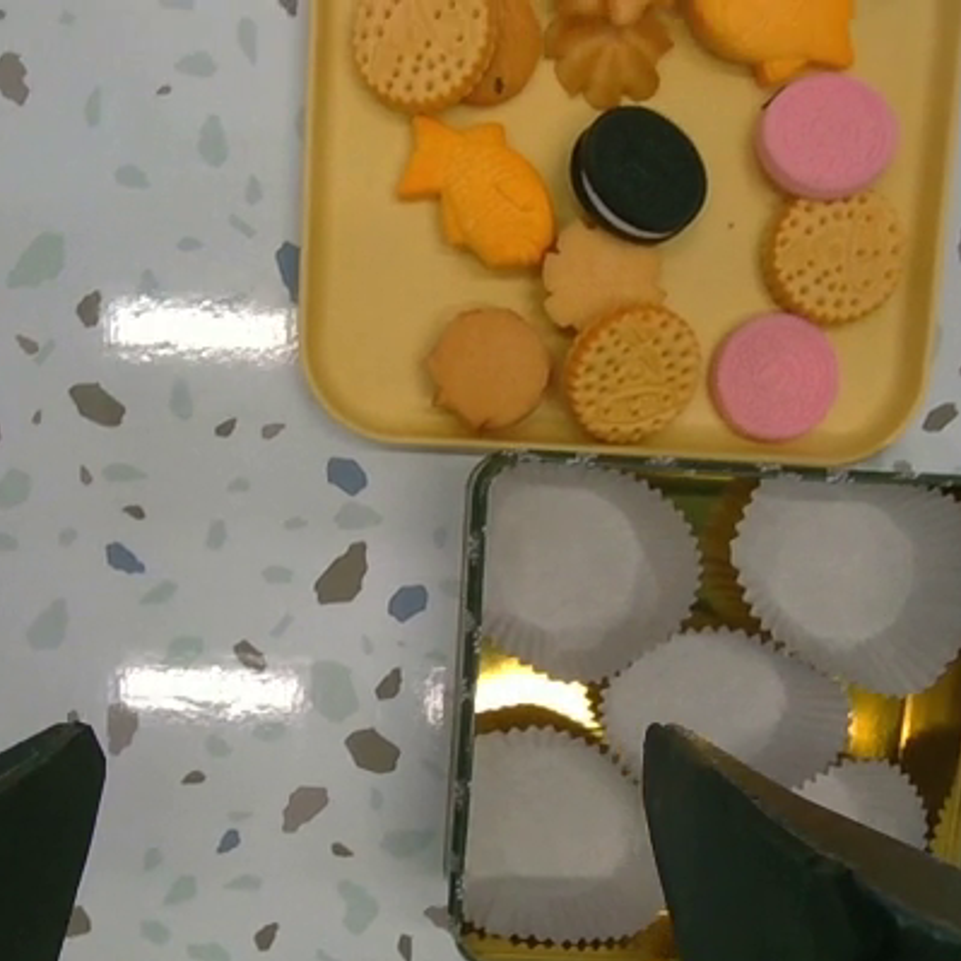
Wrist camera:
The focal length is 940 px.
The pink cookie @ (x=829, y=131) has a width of 4.6 centimeters.
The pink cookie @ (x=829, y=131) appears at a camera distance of 31.3 centimeters.
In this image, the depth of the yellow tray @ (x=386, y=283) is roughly 32.8 centimeters.
